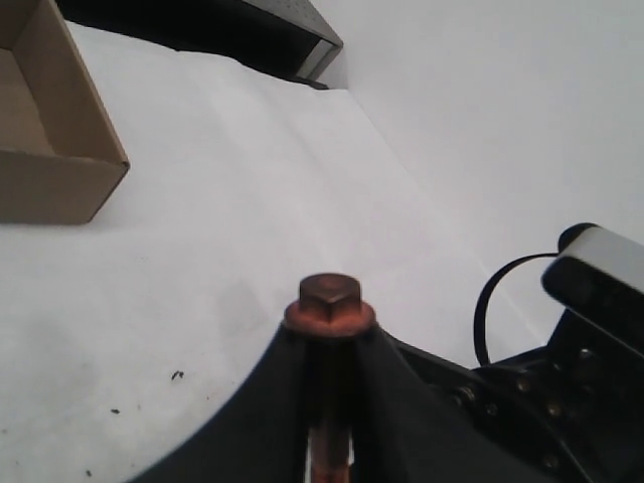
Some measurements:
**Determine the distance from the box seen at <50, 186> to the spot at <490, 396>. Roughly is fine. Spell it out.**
Eight inches

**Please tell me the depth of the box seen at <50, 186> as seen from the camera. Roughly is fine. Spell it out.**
Ten inches

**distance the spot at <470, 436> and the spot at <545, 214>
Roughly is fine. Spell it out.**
Twenty-six inches

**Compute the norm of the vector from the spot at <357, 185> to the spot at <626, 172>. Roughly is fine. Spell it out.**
Thirteen inches

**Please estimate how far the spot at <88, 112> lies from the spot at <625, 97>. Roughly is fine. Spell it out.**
Twenty-four inches

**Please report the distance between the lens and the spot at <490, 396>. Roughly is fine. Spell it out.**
Seven inches

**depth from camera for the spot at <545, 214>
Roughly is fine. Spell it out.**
Twenty-seven inches

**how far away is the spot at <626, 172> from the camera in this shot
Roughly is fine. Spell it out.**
Twenty-five inches

